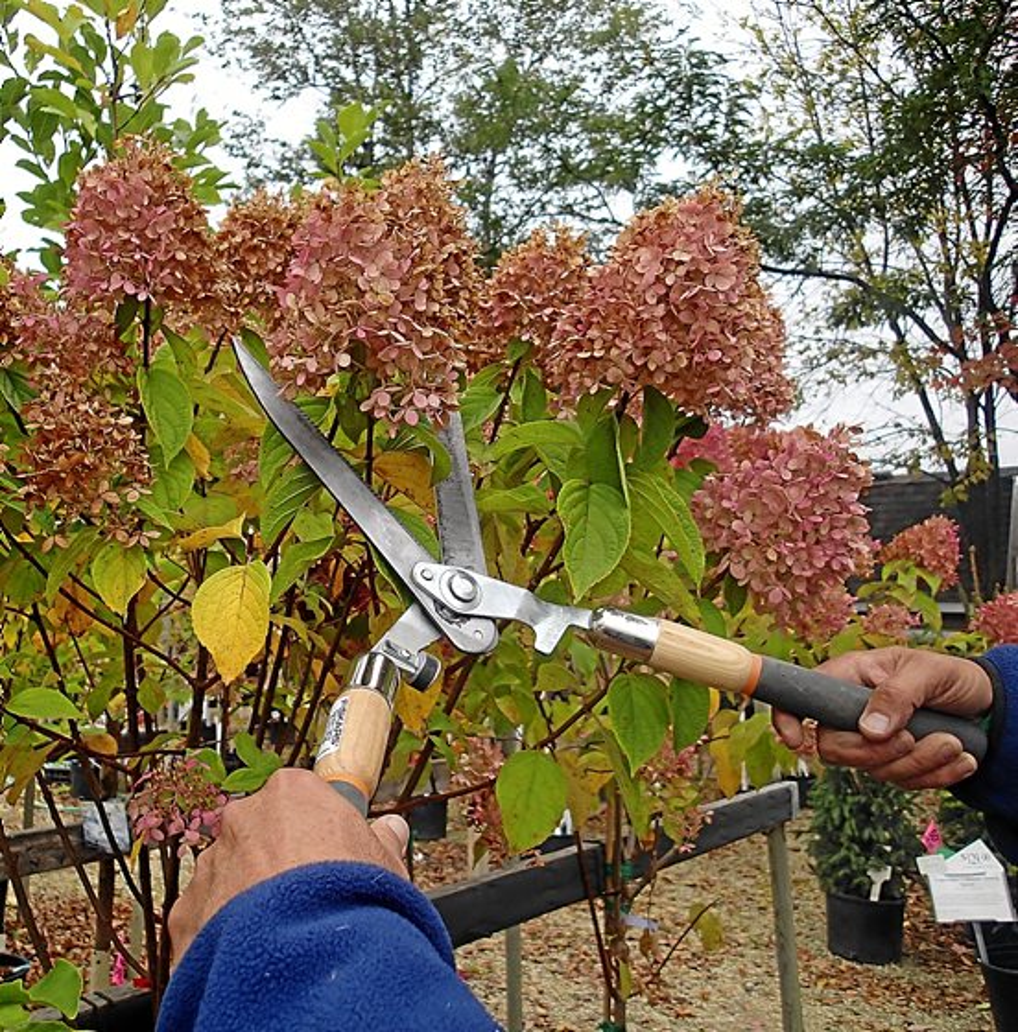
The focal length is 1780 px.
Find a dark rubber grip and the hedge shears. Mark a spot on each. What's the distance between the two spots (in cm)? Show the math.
Dark rubber grip: pixel (851, 704), depth ≈ 117.7 cm
Hedge shears: pixel (495, 601), depth ≈ 114.2 cm
Offset across the image ≈ 24.5 cm
Depth offset = 117.7 - 114.2 = 3.5 cm
Total distance = √(offset across the image² + depth offset²) = √(24.5² + 3.5²) = 24.7 cm
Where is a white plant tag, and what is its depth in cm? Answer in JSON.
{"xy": [970, 887], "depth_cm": 225.0}
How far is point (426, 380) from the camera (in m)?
1.113
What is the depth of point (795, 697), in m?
1.165
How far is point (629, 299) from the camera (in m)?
1.145
